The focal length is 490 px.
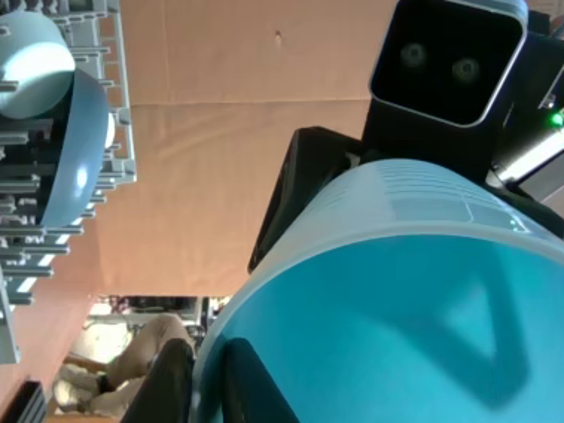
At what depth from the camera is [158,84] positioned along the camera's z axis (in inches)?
32.88

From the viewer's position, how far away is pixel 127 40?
79.8 centimetres

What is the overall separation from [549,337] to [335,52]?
780mm

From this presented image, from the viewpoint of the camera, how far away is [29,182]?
480 mm

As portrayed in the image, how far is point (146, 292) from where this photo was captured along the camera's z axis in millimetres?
1008

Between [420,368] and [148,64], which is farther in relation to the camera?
[148,64]

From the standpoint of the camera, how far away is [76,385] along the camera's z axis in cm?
211.1

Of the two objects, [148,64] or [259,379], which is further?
[148,64]

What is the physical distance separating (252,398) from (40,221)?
19.64 inches

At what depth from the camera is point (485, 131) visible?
0.635 feet

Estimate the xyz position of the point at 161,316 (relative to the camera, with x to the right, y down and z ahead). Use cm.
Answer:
(-56.8, 49.0, 222.6)

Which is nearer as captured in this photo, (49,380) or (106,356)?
(49,380)

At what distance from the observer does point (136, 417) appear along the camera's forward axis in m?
0.06

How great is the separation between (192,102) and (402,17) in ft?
2.38

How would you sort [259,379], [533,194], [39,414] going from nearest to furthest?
[259,379], [533,194], [39,414]

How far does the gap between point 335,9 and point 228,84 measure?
0.22 metres

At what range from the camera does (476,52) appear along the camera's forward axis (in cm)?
16.9

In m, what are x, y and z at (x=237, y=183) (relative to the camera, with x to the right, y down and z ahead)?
(-0.088, -0.053, 0.923)

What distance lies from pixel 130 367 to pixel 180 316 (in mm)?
362

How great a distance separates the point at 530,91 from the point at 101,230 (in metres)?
0.88

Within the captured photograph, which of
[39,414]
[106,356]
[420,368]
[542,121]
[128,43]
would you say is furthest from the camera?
[106,356]

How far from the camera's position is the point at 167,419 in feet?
0.21

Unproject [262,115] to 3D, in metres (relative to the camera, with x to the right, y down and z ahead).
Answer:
(-0.038, -0.174, 0.875)
